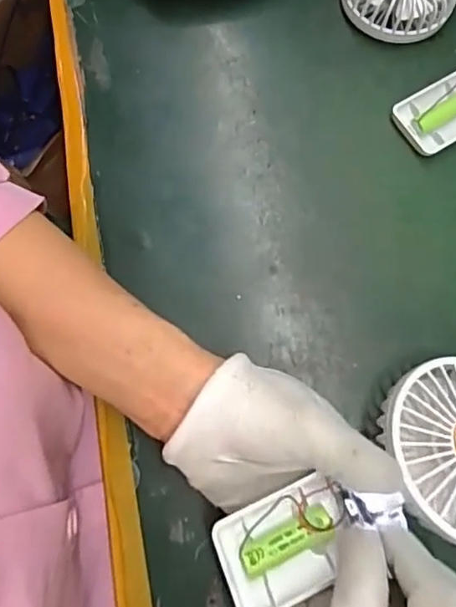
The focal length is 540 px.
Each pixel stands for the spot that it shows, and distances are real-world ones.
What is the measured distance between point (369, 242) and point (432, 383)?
0.328 ft

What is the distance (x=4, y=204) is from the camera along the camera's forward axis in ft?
1.11

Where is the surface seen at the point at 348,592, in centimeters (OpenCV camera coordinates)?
(5.3, 11.7, 29.6)

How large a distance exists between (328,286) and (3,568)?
231 mm

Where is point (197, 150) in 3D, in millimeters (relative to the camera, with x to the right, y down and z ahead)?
(-23, -117, 388)

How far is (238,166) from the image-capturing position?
0.39 meters

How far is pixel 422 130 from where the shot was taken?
0.38 meters

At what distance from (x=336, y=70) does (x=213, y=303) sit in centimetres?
20.4

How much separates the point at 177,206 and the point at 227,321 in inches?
3.34

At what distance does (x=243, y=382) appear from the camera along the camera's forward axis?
0.30 meters

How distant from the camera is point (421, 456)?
0.32 meters

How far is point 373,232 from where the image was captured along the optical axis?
0.39 metres

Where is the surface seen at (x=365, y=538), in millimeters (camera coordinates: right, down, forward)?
(65, 101, 309)

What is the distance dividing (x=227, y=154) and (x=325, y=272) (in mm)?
109

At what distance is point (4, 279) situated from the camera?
319 mm

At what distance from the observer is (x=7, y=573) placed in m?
0.27

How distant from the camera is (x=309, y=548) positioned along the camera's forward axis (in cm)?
33.8

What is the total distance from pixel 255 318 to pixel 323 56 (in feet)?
0.69
